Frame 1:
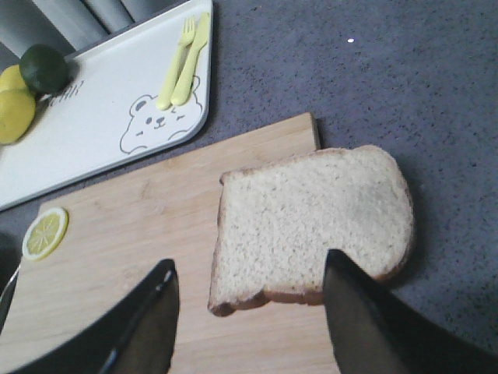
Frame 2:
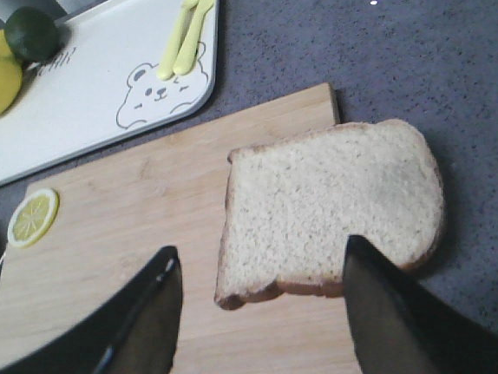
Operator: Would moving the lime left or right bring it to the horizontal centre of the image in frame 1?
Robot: right
